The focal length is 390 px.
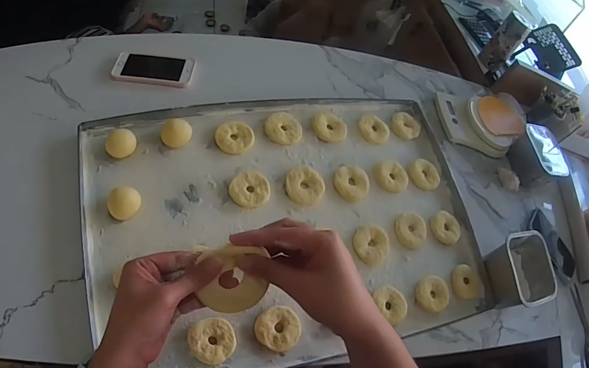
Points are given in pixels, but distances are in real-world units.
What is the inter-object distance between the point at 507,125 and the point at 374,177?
0.41m

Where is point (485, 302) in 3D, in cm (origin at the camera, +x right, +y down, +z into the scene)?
(33.3, 17.7, 58.4)

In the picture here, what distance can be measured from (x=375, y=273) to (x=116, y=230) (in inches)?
14.81

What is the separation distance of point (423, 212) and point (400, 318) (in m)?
0.18

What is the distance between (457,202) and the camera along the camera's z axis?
0.66m

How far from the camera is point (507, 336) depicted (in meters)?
0.58

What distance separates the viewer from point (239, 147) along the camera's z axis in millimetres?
590

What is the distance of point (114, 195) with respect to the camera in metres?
0.48

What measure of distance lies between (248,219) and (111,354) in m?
0.30

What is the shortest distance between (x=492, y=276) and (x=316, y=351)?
34.8 cm

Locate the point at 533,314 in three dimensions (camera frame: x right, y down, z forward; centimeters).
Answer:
(47.2, 21.0, 61.3)

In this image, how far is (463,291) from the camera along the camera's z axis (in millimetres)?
577

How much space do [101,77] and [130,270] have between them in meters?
0.44

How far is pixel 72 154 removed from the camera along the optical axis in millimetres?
527

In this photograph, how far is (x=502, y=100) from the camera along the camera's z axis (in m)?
0.81

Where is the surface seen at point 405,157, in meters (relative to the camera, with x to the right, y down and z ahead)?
(0.198, -0.052, 0.674)

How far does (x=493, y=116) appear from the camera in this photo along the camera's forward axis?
2.530 feet

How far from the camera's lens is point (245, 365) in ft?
1.47
